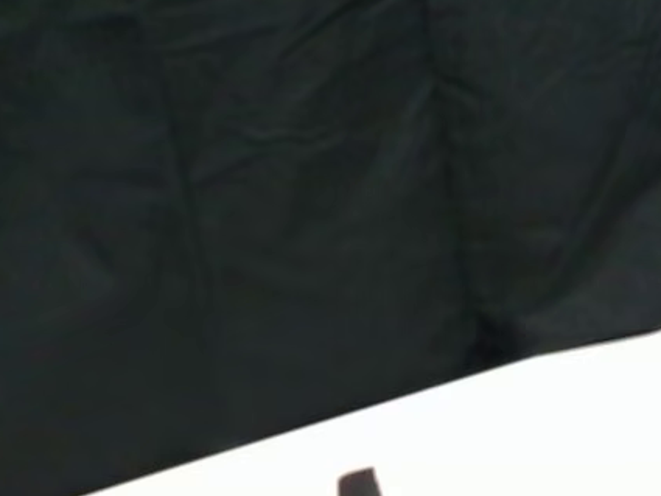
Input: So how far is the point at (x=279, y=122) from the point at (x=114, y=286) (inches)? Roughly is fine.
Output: 5 inches.
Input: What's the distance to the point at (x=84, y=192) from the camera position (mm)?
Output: 507 millimeters.
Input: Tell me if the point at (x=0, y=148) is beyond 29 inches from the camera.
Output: No.
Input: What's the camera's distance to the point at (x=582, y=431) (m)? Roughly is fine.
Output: 0.49 meters.
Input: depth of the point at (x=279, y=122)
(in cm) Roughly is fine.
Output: 53 centimeters.
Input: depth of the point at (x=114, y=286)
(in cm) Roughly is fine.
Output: 52 centimeters.
